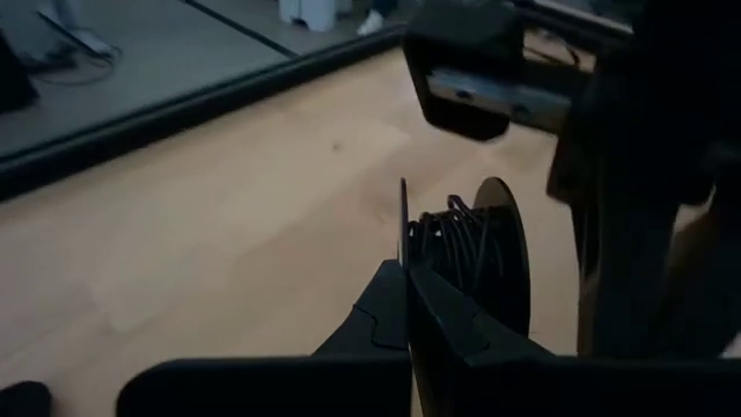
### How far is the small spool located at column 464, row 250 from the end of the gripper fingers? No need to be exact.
1 in.

